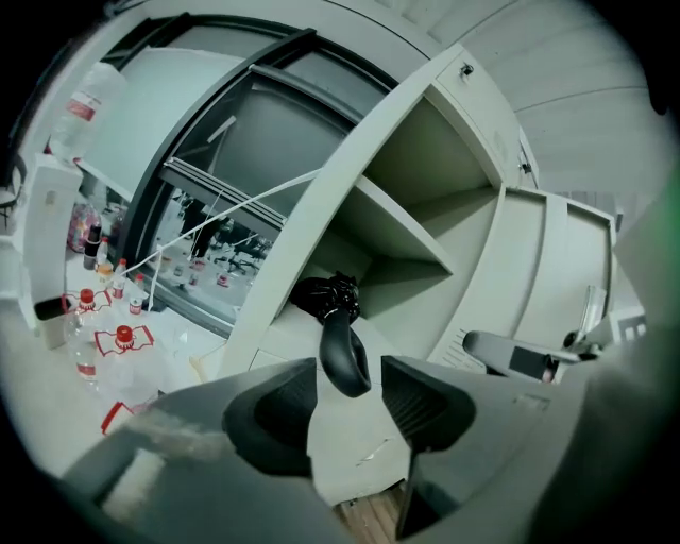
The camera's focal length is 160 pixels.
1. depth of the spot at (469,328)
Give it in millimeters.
211 mm
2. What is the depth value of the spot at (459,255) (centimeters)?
28.2 cm
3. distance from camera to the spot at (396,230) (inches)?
10.1 in
